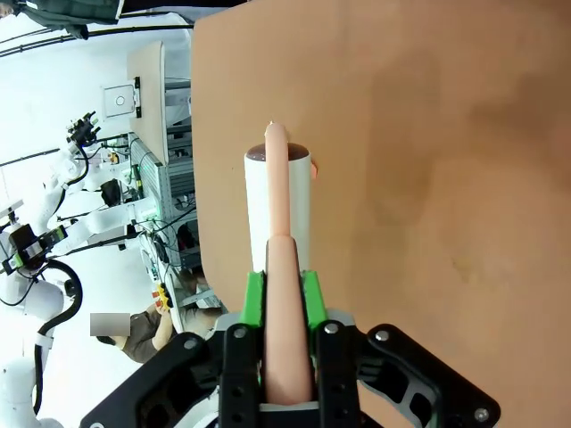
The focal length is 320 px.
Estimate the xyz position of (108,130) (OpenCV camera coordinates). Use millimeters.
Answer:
(-1636, -822, 2586)

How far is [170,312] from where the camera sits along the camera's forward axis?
2012mm

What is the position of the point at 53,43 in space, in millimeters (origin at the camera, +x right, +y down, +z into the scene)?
(-1960, -1487, 1896)

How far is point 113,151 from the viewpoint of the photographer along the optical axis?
9.595ft

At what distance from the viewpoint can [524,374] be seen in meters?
0.183

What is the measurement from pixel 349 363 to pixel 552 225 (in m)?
0.170

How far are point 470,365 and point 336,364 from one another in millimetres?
212

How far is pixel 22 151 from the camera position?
6.886ft

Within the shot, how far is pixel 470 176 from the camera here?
202mm

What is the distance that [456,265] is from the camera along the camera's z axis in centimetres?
22.7

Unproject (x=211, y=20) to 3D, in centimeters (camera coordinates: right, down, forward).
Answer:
(-12.7, -33.7, 46.4)

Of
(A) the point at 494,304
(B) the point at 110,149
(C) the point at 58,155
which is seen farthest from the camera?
(B) the point at 110,149

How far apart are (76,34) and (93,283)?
2.706 meters

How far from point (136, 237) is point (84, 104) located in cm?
134.2

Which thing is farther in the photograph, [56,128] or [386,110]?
[56,128]

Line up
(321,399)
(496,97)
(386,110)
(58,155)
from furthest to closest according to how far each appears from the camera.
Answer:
(58,155), (386,110), (496,97), (321,399)

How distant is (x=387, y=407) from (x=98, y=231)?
5.200ft

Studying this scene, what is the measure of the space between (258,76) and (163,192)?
131.1 centimetres

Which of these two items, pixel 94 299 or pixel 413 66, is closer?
pixel 413 66

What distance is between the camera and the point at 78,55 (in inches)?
83.78

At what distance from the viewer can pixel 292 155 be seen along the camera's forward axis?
0.189 m

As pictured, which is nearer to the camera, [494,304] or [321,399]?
[321,399]

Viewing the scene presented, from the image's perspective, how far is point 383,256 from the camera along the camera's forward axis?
11.44 inches
